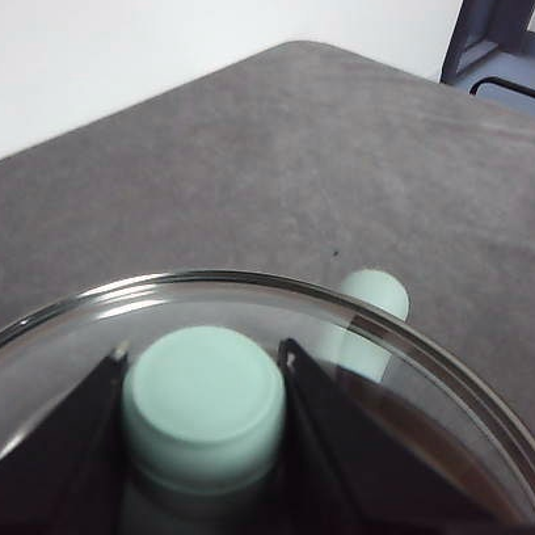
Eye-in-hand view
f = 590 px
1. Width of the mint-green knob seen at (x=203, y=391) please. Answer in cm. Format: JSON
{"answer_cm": 2.7}
